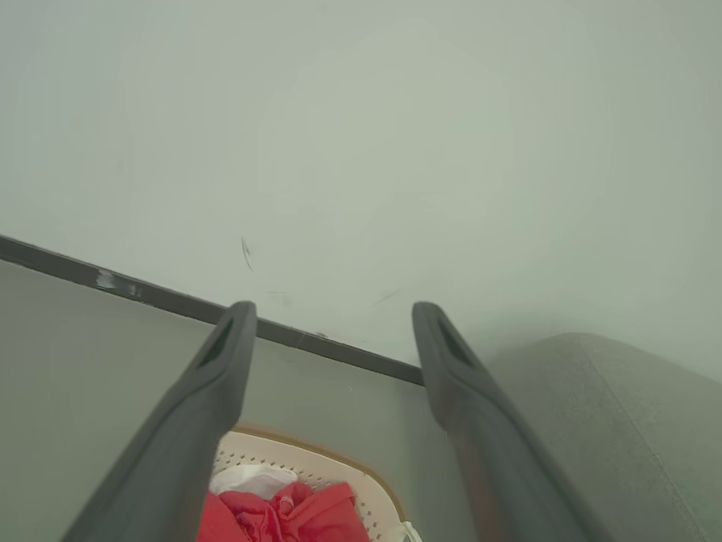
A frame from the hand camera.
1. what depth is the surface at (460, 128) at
about 509 mm
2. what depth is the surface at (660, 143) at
about 537 mm
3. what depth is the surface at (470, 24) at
about 437 mm
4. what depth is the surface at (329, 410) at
about 669 mm
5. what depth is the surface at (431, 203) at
about 576 mm
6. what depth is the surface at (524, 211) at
about 593 mm
